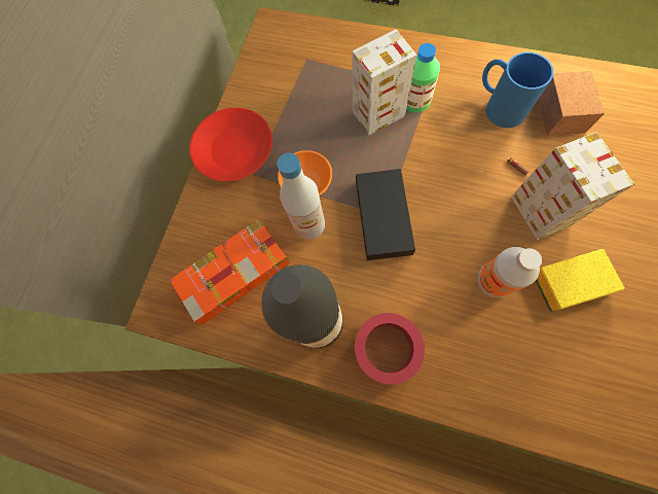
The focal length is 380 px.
[INFO] the box seen at [385, 215] camera depth (centimetres): 68
[INFO] the bottle seen at [302, 307] depth (from camera) (centimetres): 39
[INFO] pixel [563, 188] range from camera (centimetres): 56
